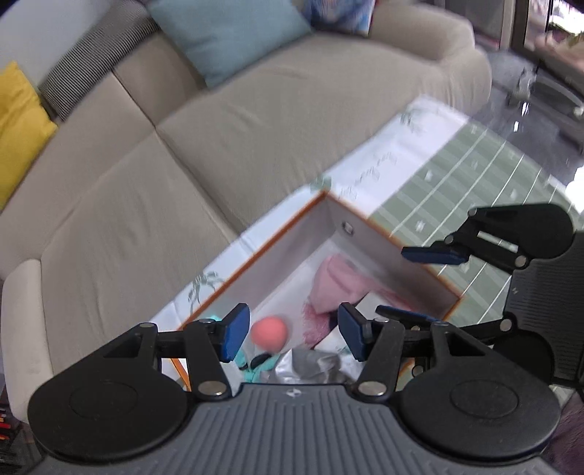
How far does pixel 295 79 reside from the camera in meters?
0.616

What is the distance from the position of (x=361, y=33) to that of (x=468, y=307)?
0.856 meters

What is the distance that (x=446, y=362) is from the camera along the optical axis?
62 mm

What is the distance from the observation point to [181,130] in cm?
66.8

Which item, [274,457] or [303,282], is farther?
[303,282]

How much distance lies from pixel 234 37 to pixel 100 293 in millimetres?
813

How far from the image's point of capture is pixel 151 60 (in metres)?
0.668

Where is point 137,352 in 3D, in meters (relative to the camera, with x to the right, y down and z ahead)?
(-0.053, 0.037, 0.077)

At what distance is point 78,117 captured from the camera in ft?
2.063

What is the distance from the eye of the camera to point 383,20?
2.103 ft

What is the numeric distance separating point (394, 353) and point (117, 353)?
8.7 cm

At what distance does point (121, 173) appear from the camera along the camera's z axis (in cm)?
68.8

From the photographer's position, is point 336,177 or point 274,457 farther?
point 336,177

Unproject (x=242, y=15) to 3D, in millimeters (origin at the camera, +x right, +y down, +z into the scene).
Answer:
(-161, -730, 628)

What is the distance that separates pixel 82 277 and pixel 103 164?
42.0 centimetres

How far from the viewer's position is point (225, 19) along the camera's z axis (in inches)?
24.31

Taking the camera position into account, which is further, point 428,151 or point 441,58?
point 441,58

